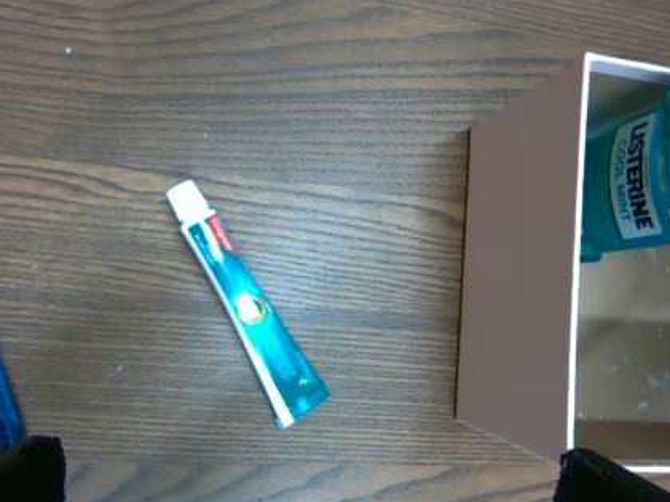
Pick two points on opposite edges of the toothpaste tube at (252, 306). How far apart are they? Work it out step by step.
Real size ≈ 14.1 cm
Edge pixels: (190, 182), (306, 413)
Size in the image = √((306 − 190)² + (413 − 182)²) = 258 px
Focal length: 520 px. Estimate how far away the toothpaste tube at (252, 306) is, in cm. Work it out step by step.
Depth = focal length × real size / size in the image = 520 × 14.1 / 258 = 28.4 cm
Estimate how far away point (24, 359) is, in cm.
27.0
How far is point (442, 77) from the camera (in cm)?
32.7
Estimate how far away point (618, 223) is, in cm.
25.8
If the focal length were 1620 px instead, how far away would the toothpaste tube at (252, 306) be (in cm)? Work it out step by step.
Depth = focal length × real size / size in the image = 1620 × 14.1 / 258 = 88.5 cm
